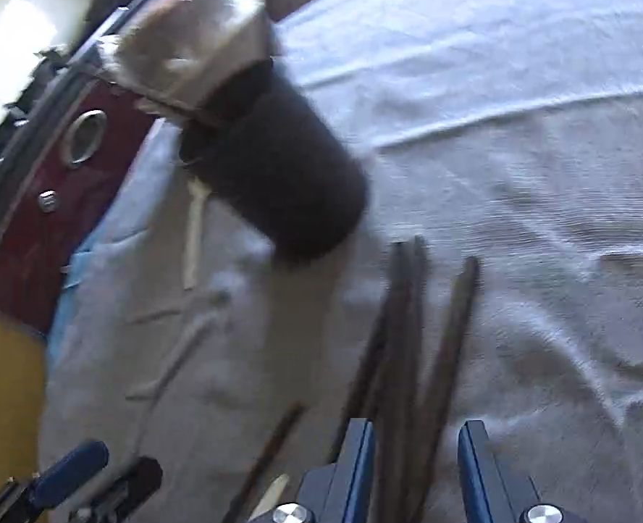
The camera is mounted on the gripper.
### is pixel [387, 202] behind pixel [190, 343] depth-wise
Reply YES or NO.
NO

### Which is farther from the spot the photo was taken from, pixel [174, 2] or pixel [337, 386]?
Pixel [174, 2]

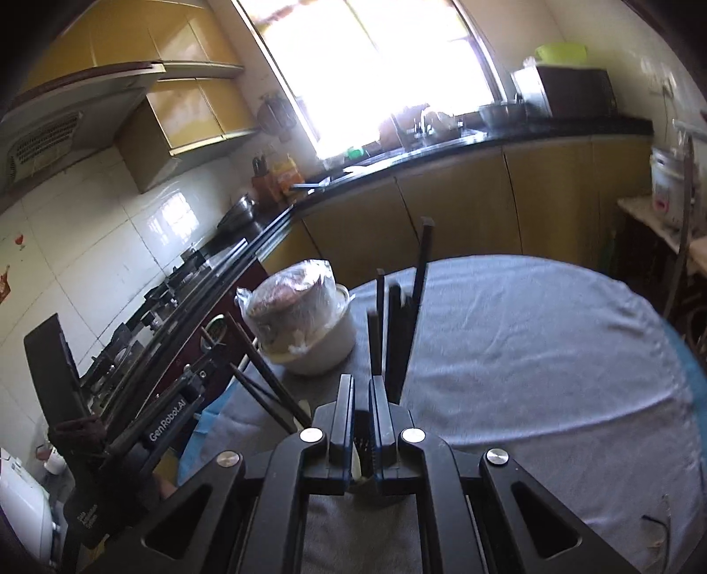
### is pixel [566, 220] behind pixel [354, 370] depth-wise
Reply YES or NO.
YES

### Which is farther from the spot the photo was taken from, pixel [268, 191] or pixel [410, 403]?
Pixel [268, 191]

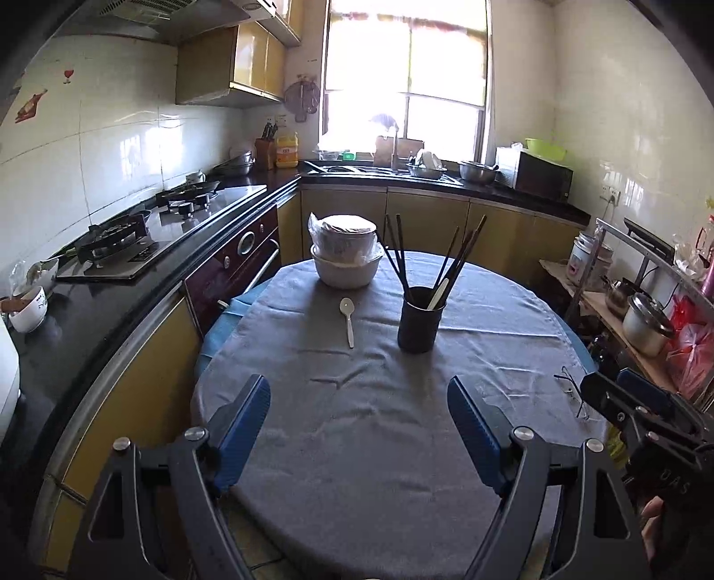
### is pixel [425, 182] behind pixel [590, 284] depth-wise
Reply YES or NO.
YES

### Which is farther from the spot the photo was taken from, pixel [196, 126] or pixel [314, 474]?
Pixel [196, 126]

